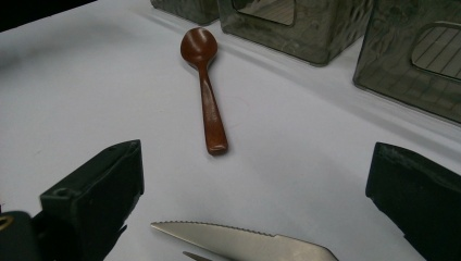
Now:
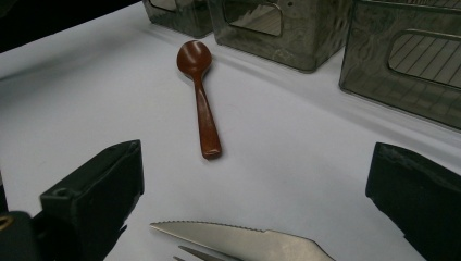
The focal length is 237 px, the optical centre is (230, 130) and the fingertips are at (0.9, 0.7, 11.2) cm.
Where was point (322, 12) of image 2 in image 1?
[339, 1]
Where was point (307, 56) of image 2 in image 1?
[319, 48]
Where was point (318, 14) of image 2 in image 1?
[334, 3]
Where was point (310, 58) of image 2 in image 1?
[323, 50]
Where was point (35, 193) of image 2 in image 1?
[28, 185]
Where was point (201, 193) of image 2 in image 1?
[206, 191]
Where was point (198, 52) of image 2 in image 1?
[203, 40]
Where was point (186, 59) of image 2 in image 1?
[191, 47]
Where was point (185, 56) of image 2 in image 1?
[189, 43]
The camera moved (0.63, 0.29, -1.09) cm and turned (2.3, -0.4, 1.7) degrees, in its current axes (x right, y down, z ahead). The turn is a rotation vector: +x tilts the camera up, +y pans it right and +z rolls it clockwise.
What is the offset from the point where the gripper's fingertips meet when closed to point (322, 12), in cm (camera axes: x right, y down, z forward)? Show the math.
In image 1: (339, 1)
Lens distortion: small
Without the rotation = (339, 1) rotated by (-2.3, 0.4, -1.7) degrees = (335, 10)
Shift in x = 335 - 322 = 13 px
Pixels from centre = 335 - 230 = 105 px
Depth = (focal length * move right - pixels from centre * move ahead) / shift = (237 * 0.63 - 105 * (-1.09)) / 13 = (149.31 - (-114.45)) / 13 = 263.76 / 13 = 20.3 cm
Right of the camera = (x - centre x) * depth / focal length = (322 - 230) * 20.3 / 237 = 7.9 cm
Down from the camera = (y - centre y) * depth / focal length = (12 - 130) * 20.3 / 237 = -10.1 cm
From the fingertips = (right, down, depth) - fingertips = (7.9, -10.1, 20.3) - (0.9, 0.7, 11.2) = (7.0, -10.8, 9.1) cm
Between the fingers? no
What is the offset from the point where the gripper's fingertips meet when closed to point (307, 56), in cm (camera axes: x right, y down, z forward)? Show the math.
In image 1: (319, 48)
Lens distortion: small, but the point shifts too little to triangulate reliably
Depth by eye: about 22.4 cm
Right of the camera = (x - centre x) * depth / focal length = (307 - 230) * 22.4 / 237 = 7.3 cm
Down from the camera = (y - centre y) * depth / focal length = (56 - 130) * 22.4 / 237 = -7.0 cm
From the fingertips = (right, down, depth) - fingertips = (7.3, -7.0, 22.4) - (0.9, 0.7, 11.2) = (6.4, -7.7, 11.2) cm
Between the fingers? no
